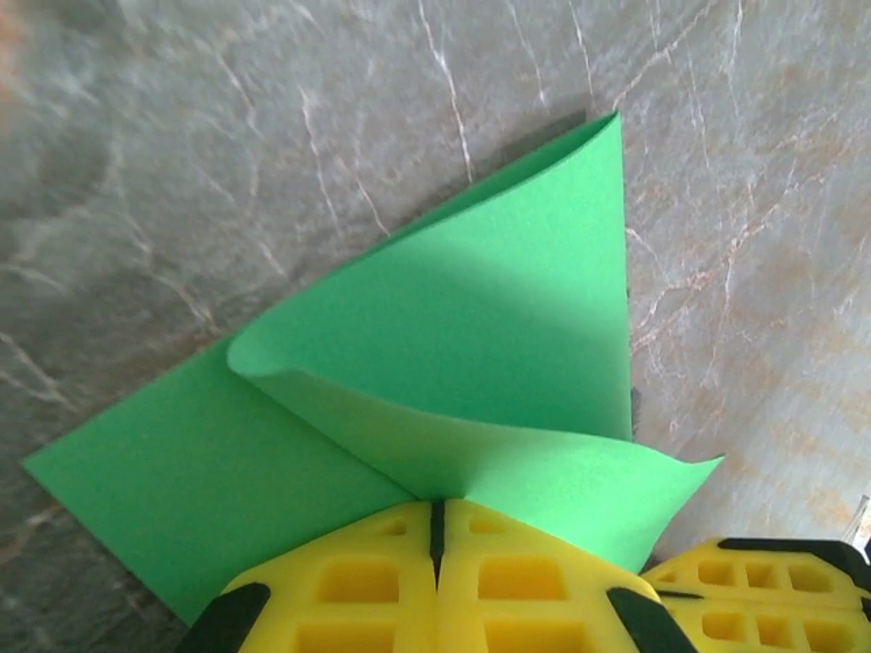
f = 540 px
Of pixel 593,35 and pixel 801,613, pixel 593,35 is lower.
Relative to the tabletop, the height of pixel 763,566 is 0.028 m.
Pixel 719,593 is 0.023 m above the tabletop.
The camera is 0.057 m above the tabletop.
